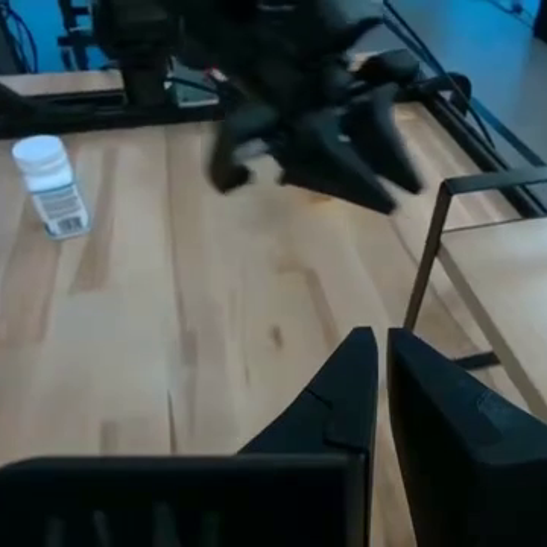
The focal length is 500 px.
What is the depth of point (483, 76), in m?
2.853
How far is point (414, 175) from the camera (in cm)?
33.9
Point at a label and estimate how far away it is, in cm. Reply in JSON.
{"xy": [61, 207], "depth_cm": 43.6}
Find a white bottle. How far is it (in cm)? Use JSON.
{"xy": [40, 157], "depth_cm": 41.1}
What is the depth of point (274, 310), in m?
0.407
